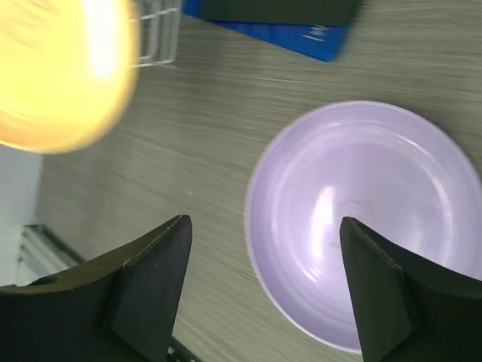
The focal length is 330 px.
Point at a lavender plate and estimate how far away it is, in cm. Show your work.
Location: (368, 162)
Edge pixels: (258, 277), (465, 155)
Apparent size = sqrt((465 - 258)^2 + (277 - 155)^2) = 240 px
Actual size: about 19.1 cm
Depth = focal length * actual size / apparent size = 330 * 19.1 / 240 = 26.3 cm
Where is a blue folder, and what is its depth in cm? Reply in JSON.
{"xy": [318, 42], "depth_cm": 29.4}
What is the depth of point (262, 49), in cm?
34.4
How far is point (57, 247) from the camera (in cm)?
60.4
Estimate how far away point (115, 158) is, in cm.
49.9
